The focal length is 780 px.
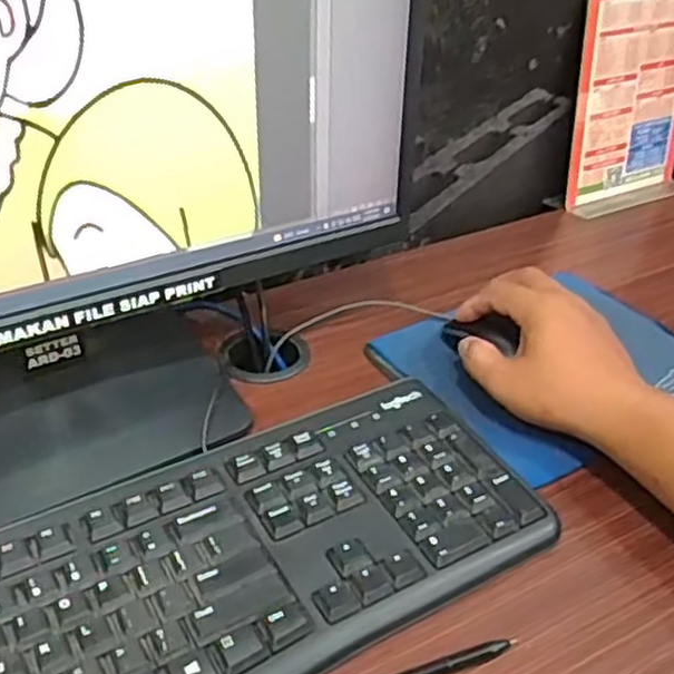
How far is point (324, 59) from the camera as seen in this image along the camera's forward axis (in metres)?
0.470

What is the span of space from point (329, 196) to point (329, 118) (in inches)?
2.02

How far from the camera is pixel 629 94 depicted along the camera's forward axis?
748mm

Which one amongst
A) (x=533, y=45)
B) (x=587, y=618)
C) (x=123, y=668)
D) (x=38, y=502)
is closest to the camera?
(x=123, y=668)

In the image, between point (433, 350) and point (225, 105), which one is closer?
point (225, 105)

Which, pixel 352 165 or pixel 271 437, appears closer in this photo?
pixel 271 437

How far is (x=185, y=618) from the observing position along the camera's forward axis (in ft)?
1.194

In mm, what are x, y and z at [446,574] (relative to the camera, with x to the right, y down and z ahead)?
(56, 121, 391)

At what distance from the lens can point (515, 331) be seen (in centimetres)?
50.7

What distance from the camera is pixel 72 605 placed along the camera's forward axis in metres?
0.368

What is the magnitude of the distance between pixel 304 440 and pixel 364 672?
145mm

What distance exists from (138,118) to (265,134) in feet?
0.255

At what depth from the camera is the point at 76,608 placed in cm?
36.6

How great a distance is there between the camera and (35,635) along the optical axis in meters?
0.354

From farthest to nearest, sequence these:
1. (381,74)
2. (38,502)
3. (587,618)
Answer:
(381,74), (38,502), (587,618)

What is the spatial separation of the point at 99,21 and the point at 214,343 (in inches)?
9.46

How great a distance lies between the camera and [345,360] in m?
0.567

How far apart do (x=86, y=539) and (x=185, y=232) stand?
0.185 meters

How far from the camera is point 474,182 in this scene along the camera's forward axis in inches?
28.96

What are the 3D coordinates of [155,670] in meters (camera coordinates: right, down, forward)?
(-0.080, 0.148, 0.342)

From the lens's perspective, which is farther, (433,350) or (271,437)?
(433,350)

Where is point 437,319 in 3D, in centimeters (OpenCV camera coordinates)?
(7.6, -1.3, 59.5)

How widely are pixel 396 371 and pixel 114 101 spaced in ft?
0.835
